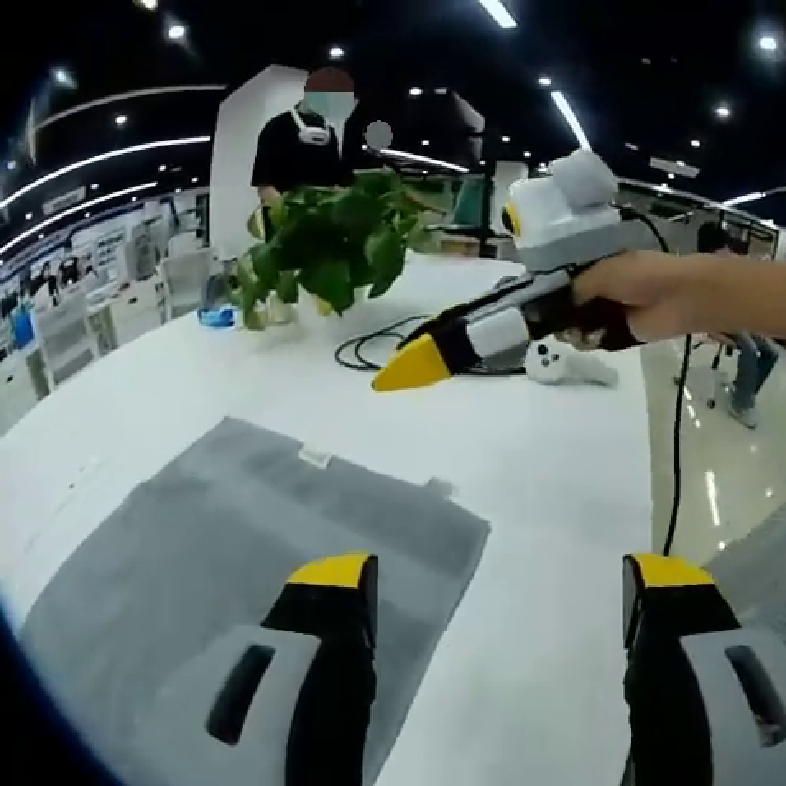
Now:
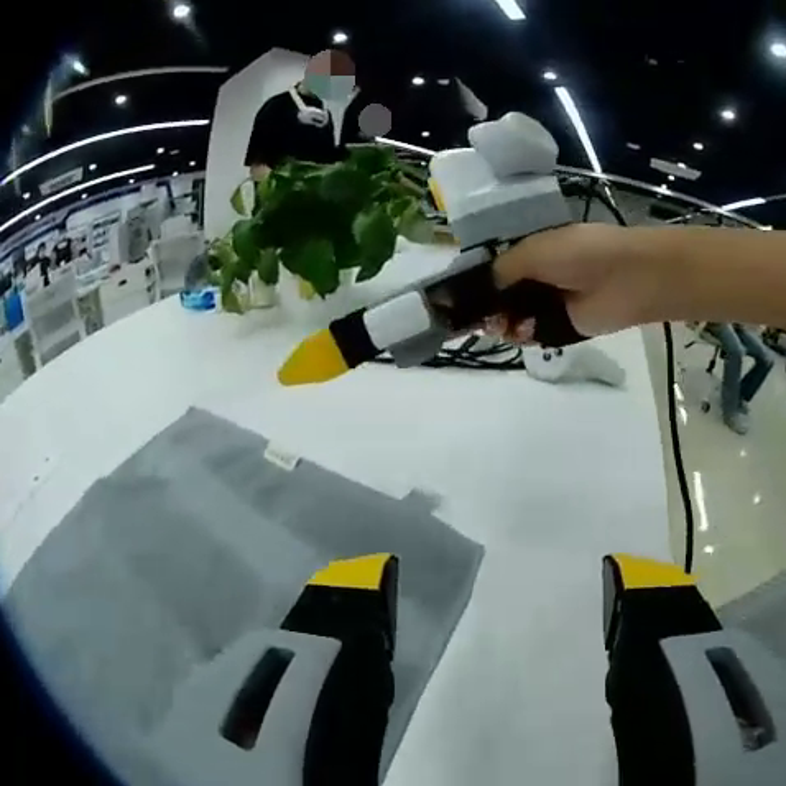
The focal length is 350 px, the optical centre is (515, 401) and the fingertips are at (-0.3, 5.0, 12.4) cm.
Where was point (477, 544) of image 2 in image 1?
[484, 520]
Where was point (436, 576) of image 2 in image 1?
[449, 547]
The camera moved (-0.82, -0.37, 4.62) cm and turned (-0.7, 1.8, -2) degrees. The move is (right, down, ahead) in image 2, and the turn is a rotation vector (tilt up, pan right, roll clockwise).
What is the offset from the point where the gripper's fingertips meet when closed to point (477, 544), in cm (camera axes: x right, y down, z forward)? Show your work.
Match in image 1: (484, 520)
Lens distortion: small
Corrected for the turn = (484, 520) rotated by (0.7, -1.8, 2) degrees = (469, 514)
Shift in y = 514 − 544 = -30 px
Pixels from centre = 514 − 401 = 113 px
Depth = (focal length × move down − pixels from centre × move ahead) ÷ shift = (350 × (-0.37) − 113 × 4.62) ÷ (-30) = (-129.5 − 522.06) ÷ (-30) = -651.56 ÷ (-30) = 21.7 cm
Right of the camera ≈ -2.6 cm
Down from the camera ≈ 9.5 cm
From the fingertips = (right, down, depth) − fingertips = (-2.6, 9.5, 21.7) − (-0.3, 5.0, 12.4) = (-2.3, 4.5, 9.3) cm
Between the fingers? no
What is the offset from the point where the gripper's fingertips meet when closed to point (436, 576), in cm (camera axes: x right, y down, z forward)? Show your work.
Match in image 1: (449, 547)
Lens distortion: too large to triangulate
Depth by eye ≈ 18.6 cm
Right of the camera ≈ -4.7 cm
Down from the camera ≈ 10.5 cm
From the fingertips = (right, down, depth) − fingertips = (-4.7, 10.5, 18.6) − (-0.3, 5.0, 12.4) = (-4.4, 5.5, 6.2) cm
Between the fingers? no
